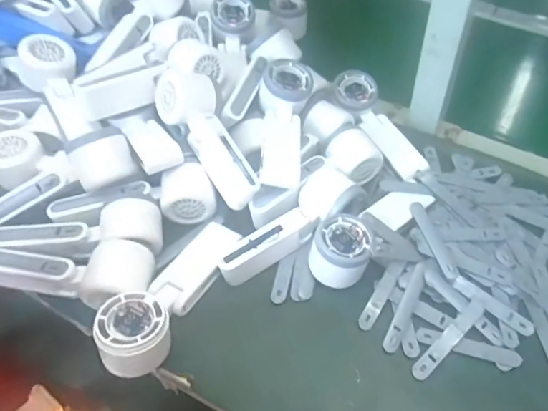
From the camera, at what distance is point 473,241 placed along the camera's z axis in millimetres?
456

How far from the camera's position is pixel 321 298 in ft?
1.492

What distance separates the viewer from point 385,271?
45.6 cm

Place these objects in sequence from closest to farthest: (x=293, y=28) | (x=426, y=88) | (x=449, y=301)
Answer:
(x=449, y=301), (x=426, y=88), (x=293, y=28)

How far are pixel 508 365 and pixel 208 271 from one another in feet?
0.958

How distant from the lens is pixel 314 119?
21.74 inches

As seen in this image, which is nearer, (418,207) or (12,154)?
(418,207)

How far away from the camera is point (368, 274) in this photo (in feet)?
1.499

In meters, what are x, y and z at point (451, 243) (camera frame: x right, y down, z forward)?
(0.183, 0.039, 0.455)

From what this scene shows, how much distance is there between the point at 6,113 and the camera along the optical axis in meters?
0.586

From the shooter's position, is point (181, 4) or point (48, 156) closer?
point (48, 156)

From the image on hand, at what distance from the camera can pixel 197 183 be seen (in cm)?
50.1

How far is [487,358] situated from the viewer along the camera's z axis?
0.402m

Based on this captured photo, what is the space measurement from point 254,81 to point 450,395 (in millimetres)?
391

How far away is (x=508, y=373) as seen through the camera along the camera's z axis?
39.6 cm

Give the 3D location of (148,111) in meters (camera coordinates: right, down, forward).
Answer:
(-0.145, -0.112, 0.563)

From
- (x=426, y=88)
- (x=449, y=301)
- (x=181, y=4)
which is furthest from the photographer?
(x=181, y=4)

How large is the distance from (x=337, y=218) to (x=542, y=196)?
258 millimetres

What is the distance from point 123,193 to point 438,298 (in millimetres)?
338

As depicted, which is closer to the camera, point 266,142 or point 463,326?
point 463,326

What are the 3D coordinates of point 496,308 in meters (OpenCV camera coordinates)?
(0.215, 0.099, 0.423)

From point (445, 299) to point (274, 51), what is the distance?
1.172 ft

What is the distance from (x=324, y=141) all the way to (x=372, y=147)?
0.065 metres
